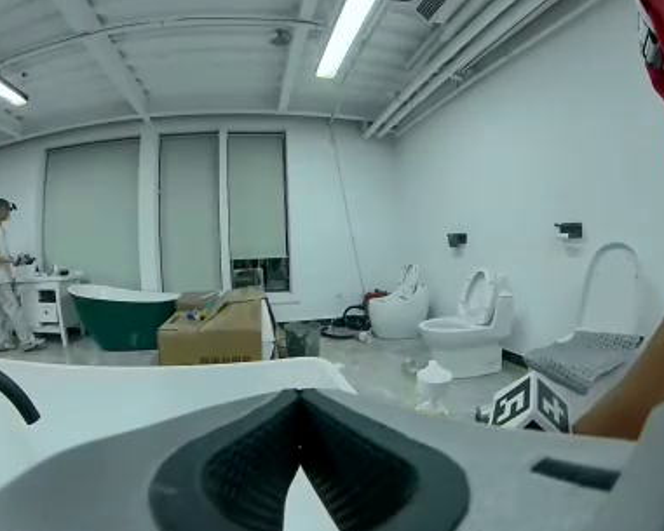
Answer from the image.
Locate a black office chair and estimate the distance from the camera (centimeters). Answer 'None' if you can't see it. None
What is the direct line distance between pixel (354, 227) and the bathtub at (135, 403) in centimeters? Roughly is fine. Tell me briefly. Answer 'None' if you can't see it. The actual distance between pixel (354, 227) and the bathtub at (135, 403) is close to 327 cm.
